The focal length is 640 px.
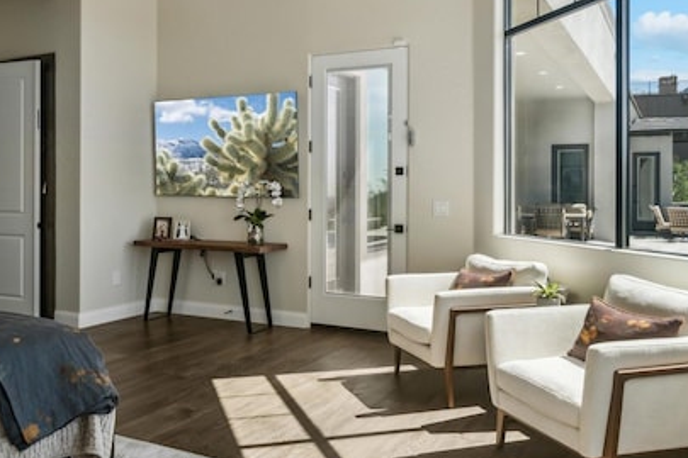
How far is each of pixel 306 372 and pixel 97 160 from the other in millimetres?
2861

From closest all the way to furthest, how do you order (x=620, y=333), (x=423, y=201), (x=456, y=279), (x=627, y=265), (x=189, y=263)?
(x=620, y=333) → (x=627, y=265) → (x=456, y=279) → (x=423, y=201) → (x=189, y=263)

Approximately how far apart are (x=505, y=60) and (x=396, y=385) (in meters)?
2.44

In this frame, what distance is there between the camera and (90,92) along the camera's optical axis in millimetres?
5561

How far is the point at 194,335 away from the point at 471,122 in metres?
2.79

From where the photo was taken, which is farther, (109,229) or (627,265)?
(109,229)

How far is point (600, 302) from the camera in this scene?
120 inches

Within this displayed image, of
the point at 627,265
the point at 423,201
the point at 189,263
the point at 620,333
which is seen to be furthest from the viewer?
the point at 189,263

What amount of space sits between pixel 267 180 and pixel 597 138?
2.84 m

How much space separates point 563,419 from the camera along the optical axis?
258cm

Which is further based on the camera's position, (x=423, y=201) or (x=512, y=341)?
(x=423, y=201)

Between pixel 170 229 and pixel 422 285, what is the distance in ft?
9.45

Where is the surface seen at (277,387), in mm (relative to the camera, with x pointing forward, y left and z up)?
(3937, 403, -954)

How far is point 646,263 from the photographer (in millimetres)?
3376

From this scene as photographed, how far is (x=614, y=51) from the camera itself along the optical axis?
365cm

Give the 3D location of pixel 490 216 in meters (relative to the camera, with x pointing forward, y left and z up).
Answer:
(4.69, -1.05, 0.10)

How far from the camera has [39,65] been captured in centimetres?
560

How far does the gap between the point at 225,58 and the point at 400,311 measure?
310 centimetres

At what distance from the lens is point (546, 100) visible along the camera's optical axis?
431 cm

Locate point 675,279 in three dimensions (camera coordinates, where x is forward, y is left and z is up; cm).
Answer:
(320, -161, -24)

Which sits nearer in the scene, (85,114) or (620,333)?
(620,333)

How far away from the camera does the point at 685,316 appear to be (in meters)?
2.74

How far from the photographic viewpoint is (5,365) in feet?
6.62
